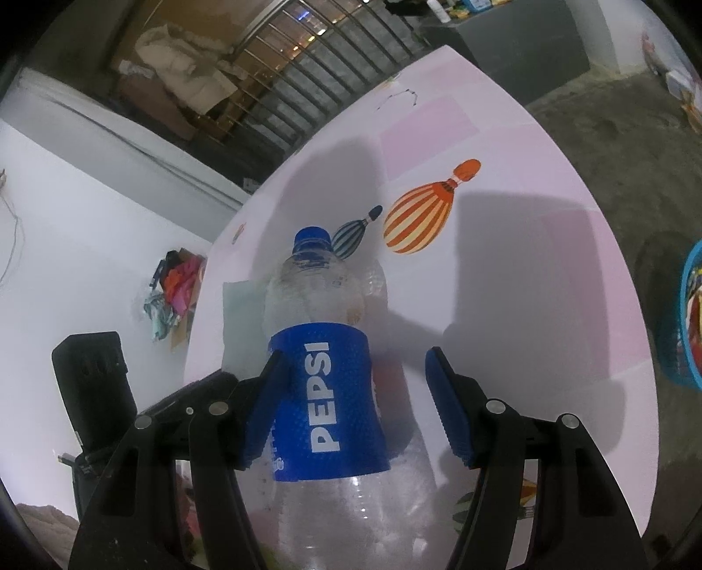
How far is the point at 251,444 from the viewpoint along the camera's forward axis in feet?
0.23

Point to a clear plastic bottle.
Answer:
(325, 395)

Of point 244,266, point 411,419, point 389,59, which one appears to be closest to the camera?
point 411,419

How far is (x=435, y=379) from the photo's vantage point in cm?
10.5

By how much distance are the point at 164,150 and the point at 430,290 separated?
154.4cm

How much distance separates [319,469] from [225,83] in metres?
2.09

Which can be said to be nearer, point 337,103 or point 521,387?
point 521,387

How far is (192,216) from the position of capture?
122.0 centimetres

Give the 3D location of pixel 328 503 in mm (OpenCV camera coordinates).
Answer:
(-25, 168, 163)

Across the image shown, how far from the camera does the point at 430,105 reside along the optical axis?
0.840 feet

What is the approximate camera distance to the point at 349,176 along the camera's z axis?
301 millimetres

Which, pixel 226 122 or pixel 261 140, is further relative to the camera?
pixel 261 140

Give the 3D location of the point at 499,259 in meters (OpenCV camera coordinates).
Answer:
(0.089, -0.020, 0.156)

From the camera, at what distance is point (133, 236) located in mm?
1038

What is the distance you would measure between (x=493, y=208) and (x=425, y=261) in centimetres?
6.5

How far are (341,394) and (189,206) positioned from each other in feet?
4.98

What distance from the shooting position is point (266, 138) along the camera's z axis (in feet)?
6.98

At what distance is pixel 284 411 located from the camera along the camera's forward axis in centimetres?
11.5
